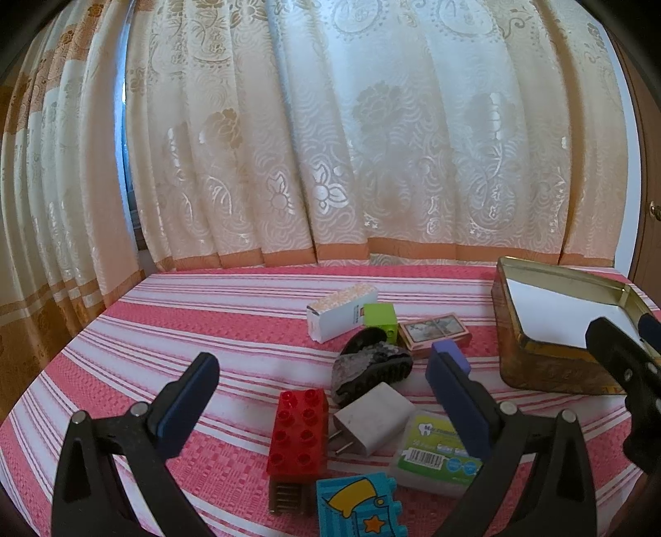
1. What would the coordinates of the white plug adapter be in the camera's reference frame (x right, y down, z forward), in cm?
[3.3, 9.3, 15.0]
